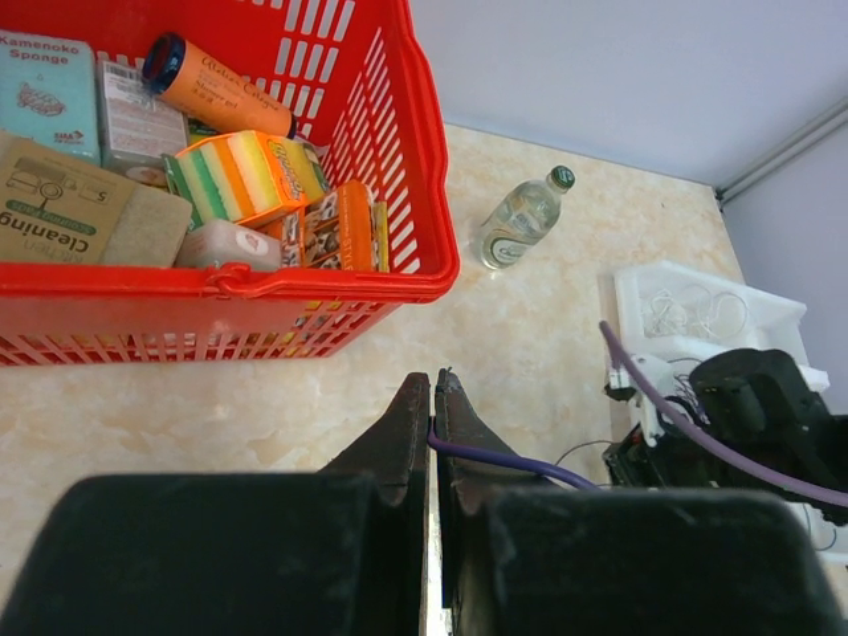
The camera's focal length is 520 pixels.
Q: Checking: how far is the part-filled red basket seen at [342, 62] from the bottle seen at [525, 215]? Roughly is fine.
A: 248 millimeters
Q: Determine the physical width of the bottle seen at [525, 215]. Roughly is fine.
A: 63 millimeters
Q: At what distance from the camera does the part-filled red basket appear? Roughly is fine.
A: 507 millimeters
